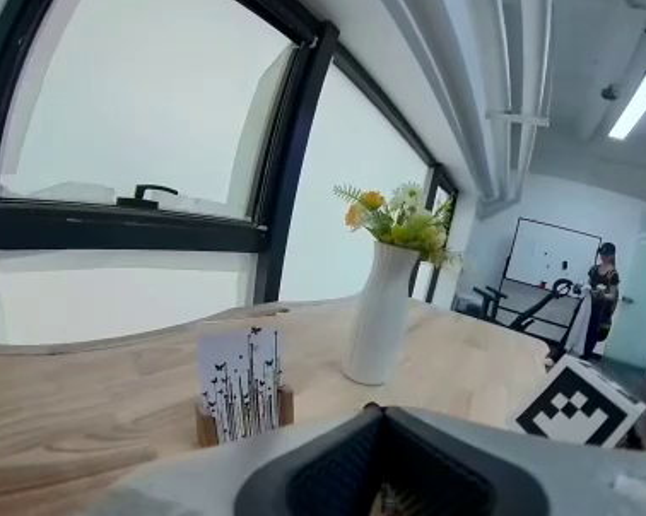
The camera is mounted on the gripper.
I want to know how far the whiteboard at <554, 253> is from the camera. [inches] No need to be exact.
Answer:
approximately 92 inches
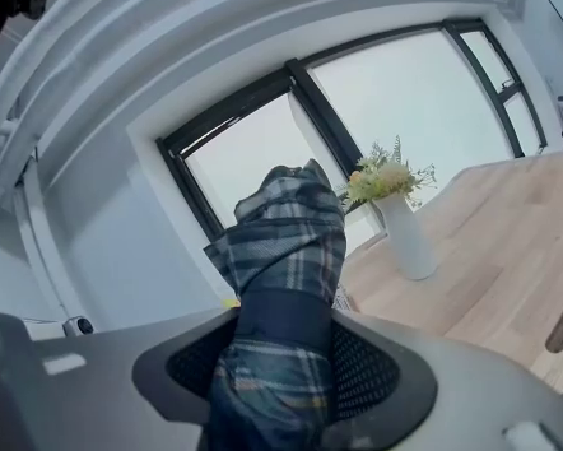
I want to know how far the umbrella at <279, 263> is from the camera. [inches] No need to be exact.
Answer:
approximately 4 inches
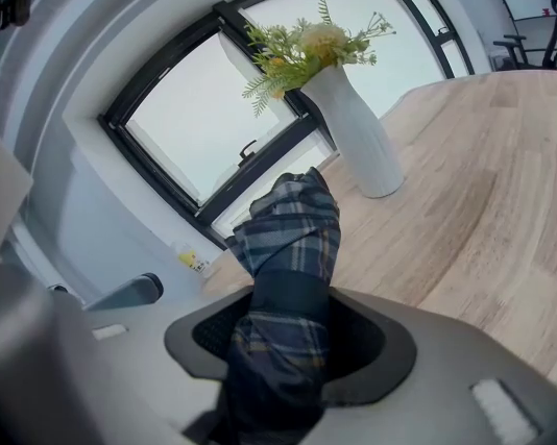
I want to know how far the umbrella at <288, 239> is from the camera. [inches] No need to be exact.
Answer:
approximately 4 inches
